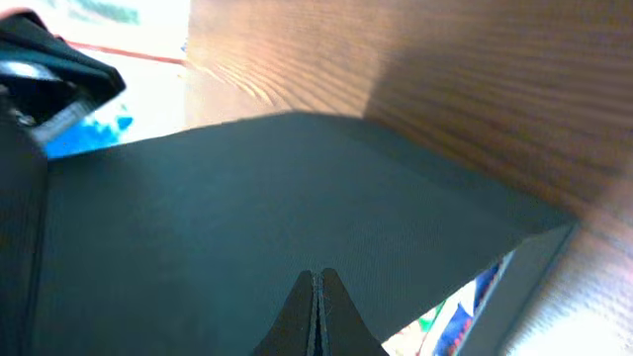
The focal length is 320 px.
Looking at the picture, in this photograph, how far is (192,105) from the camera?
0.807 metres

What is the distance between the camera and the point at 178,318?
10.6 centimetres

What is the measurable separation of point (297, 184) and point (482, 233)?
0.334ft

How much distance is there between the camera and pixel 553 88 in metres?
0.196

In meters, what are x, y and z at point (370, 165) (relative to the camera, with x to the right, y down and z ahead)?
(0.039, -0.007, 0.219)

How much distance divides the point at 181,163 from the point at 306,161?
8.1cm

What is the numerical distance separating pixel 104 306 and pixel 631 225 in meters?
0.252

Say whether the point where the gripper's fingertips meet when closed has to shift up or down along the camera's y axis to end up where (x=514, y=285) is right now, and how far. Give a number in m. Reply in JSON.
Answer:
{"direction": "down", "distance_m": 0.026}

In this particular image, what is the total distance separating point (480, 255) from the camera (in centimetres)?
14.4

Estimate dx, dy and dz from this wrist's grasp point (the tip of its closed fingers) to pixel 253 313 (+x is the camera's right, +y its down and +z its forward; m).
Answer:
(-0.020, 0.012, 0.015)

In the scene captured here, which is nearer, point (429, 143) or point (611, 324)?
point (611, 324)

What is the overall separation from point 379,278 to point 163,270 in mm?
85

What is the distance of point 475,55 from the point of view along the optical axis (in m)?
0.234

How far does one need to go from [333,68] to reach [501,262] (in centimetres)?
27.2

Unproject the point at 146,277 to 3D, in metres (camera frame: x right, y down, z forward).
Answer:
(-0.063, 0.038, 0.121)

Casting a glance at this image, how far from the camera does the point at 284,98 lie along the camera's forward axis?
1.477ft

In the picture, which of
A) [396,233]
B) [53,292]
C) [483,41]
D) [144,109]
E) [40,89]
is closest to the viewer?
[53,292]

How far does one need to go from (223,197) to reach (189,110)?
740 mm

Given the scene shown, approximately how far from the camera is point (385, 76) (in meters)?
0.303

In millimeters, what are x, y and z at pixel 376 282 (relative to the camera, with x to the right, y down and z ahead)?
(25, 42, 126)

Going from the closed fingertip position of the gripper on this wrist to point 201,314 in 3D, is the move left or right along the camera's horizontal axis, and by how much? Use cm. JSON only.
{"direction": "left", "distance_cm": 3.8}

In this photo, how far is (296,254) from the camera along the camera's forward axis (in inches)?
5.40

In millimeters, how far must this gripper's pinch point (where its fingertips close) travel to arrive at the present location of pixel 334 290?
17

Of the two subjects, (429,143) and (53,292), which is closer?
(53,292)

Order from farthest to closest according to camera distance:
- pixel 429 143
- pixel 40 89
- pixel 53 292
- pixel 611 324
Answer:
pixel 429 143
pixel 40 89
pixel 611 324
pixel 53 292

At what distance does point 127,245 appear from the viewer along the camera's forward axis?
136 millimetres

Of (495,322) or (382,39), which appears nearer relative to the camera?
(495,322)
